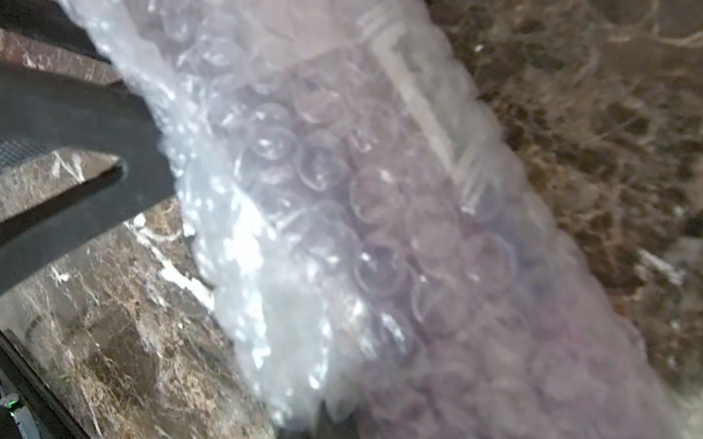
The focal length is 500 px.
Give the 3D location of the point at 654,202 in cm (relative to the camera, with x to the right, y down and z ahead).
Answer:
(6.1, -0.4, 10.7)

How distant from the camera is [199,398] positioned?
0.799ft

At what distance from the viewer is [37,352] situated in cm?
37.7

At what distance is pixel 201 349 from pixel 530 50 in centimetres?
18.4

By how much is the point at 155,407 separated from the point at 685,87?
10.67 inches

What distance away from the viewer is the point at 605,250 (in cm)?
11.6

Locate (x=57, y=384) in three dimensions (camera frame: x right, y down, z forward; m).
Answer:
(-0.213, 0.109, 0.367)

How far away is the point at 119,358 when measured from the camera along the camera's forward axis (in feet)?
0.947

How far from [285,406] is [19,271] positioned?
2.36 inches

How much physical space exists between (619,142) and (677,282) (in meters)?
0.029

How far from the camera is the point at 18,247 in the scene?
0.098 meters

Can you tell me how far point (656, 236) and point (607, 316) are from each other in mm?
18

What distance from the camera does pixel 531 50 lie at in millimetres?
111

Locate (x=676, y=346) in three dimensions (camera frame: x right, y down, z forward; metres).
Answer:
(0.067, 0.023, 0.114)

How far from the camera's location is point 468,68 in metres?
0.120

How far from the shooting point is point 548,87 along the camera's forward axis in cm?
11.1

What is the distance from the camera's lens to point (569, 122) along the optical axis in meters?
0.111
